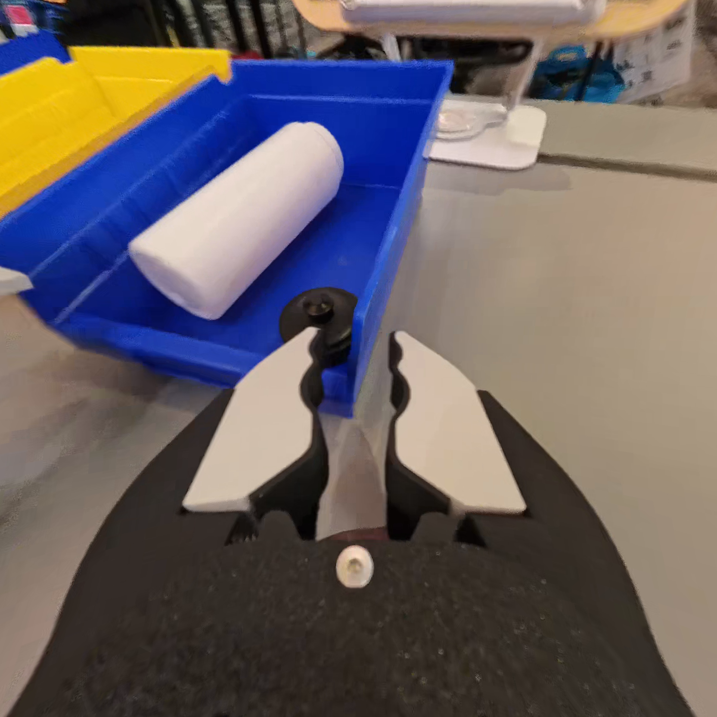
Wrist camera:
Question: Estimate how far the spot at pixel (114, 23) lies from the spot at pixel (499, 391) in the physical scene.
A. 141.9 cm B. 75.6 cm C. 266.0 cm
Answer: A

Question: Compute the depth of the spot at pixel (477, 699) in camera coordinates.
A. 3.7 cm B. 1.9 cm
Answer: A

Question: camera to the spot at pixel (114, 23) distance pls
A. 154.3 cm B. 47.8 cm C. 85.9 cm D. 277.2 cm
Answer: C

